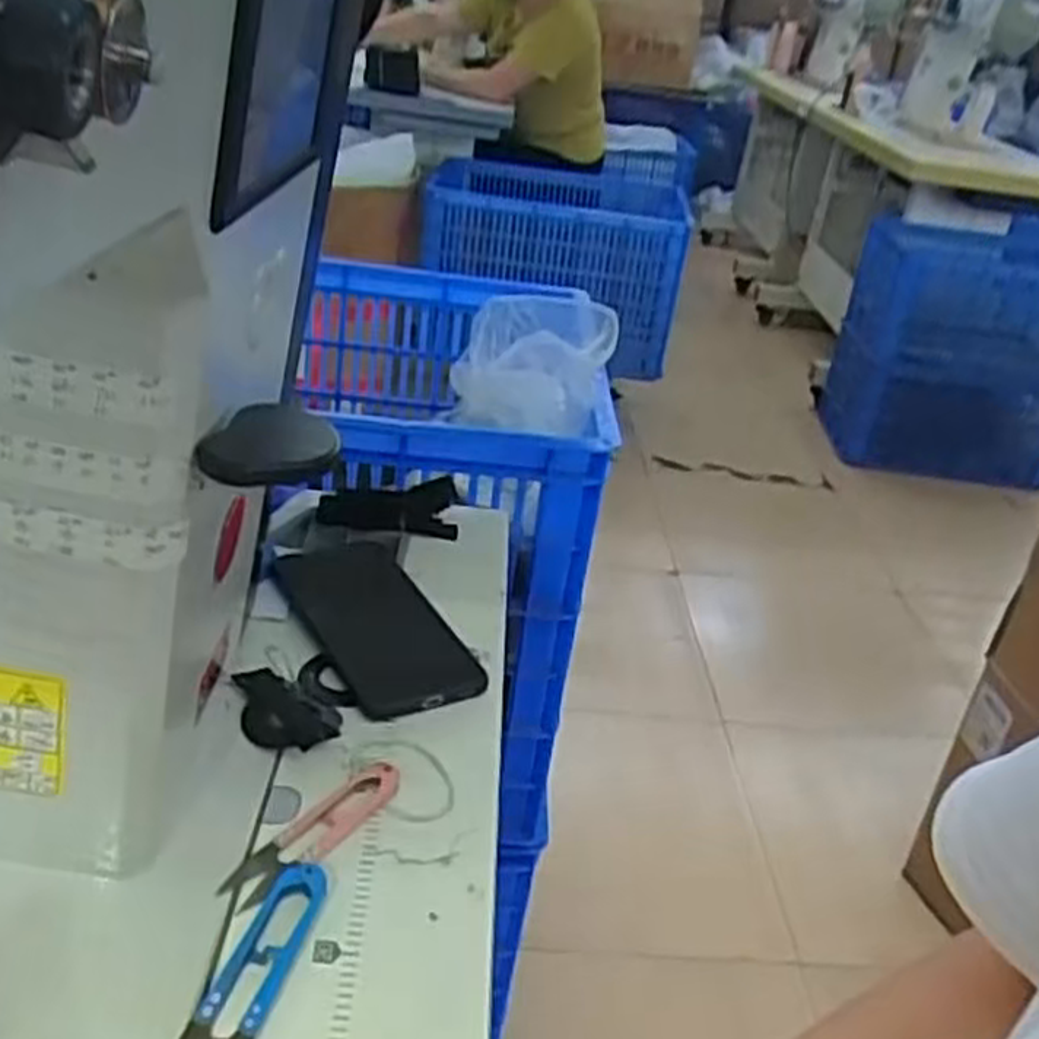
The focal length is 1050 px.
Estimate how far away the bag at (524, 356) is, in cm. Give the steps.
Endpoints: (453, 364), (606, 364)
Real size: about 12.6 cm
Size in the image = 606 - 453 = 153 px
Distance = focal length * real size / size in the image = 1050 * 12.6 / 153 = 86.5 cm
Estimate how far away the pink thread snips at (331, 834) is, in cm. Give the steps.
Endpoints: (219, 895), (391, 764)
Real size: about 10.0 cm
Size in the image = sqrt((391 - 219)^2 + (895 - 764)^2) = 216 px
Distance = focal length * real size / size in the image = 1050 * 10.0 / 216 = 48.6 cm
